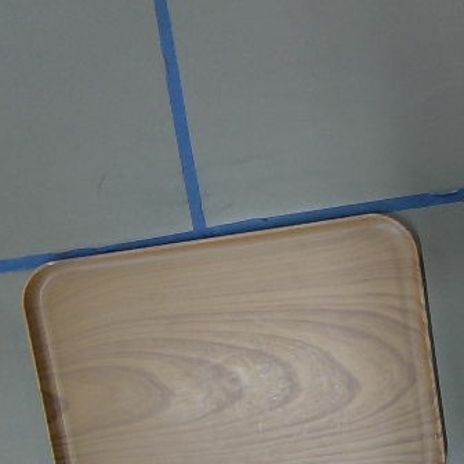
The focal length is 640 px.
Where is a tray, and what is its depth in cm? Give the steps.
Position in the image: (245, 376)
Edges: (44, 404), (431, 351)
Size in pixels = √((431 - 44)² + (404 - 351)²) = 391 px
Real size ≈ 31.2 cm
Depth = focal length · real size / size in pixels = 640 · 31.2 / 391 = 51.1 cm
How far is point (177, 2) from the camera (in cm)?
47.0
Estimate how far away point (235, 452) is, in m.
0.51
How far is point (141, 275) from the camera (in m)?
0.50
